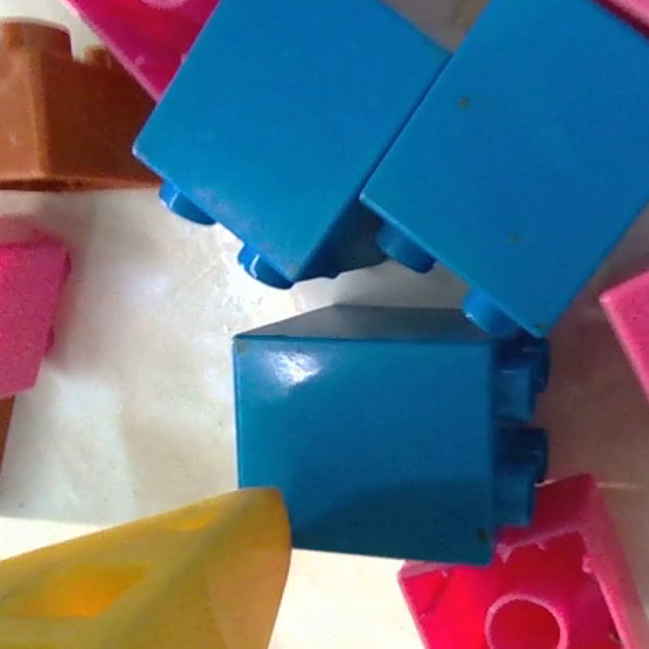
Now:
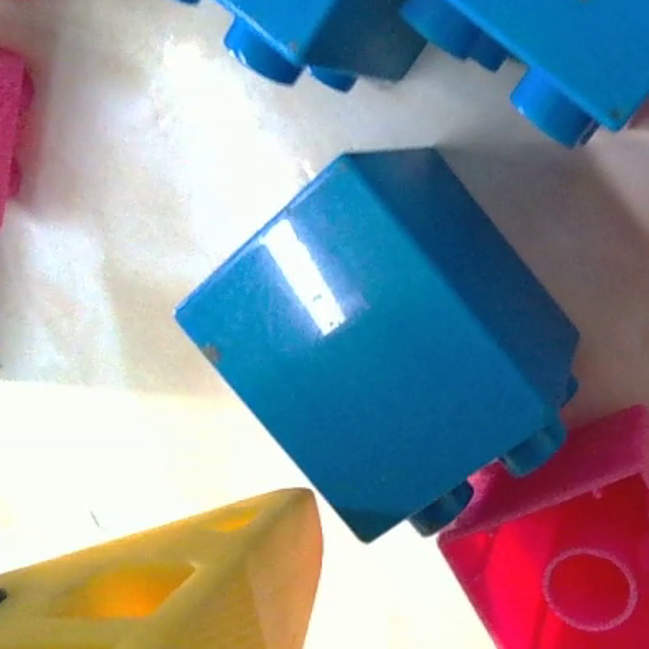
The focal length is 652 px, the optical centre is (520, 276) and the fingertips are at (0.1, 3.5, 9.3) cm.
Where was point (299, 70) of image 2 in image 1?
[294, 282]
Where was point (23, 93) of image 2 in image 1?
[63, 274]
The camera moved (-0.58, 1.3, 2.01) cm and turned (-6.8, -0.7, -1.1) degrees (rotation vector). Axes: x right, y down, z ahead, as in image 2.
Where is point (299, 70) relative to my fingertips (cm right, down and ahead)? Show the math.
In image 1: (294, 282)
Lens distortion: small
With the camera's turn undone = (294, 282) rotated by (6.8, 0.7, 1.1) degrees = (302, 200)
Shift in y = 200 - 70 = 130 px
Pixels from centre = 200 - 276 = -76 px
Depth = (focal length × move down - pixels from centre × move ahead) / shift = (652 × 1.3 - (-76) × 2.01) / 130 = (847.6 - (-152.76)) / 130 = 1000.36 / 130 = 7.7 cm
Right of the camera = (x - centre x) × depth / focal length = (299 - 520) × 7.7 / 652 = -2.6 cm
Down from the camera = (y - centre y) × depth / focal length = (70 - 276) × 7.7 / 652 = -2.4 cm
From the fingertips = (right, down, depth) - fingertips = (-2.6, -2.4, 7.7) - (0.1, 3.5, 9.3) = (-2.7, -5.9, -1.6) cm
Would the fingertips close on that exact spot? no
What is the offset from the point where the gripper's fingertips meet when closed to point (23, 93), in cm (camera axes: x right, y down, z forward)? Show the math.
In image 1: (63, 274)
Lens distortion: small
With the camera's turn undone = (63, 274) rotated by (6.8, 0.7, 1.1) degrees = (72, 188)
Shift in y = 188 - 93 = 95 px
Pixels from centre = 188 - 276 = -88 px
Depth = (focal length × move down - pixels from centre × move ahead) / shift = (652 × 1.3 - (-88) × 2.01) / 95 = (847.6 - (-176.88)) / 95 = 1024.48 / 95 = 10.8 cm
Right of the camera = (x - centre x) × depth / focal length = (23 - 520) × 10.8 / 652 = -8.2 cm
Down from the camera = (y - centre y) × depth / focal length = (93 - 276) × 10.8 / 652 = -3.0 cm
From the fingertips = (right, down, depth) - fingertips = (-8.2, -3.0, 10.8) - (0.1, 3.5, 9.3) = (-8.3, -6.5, 1.5) cm
Would the fingertips close on that exact spot? no
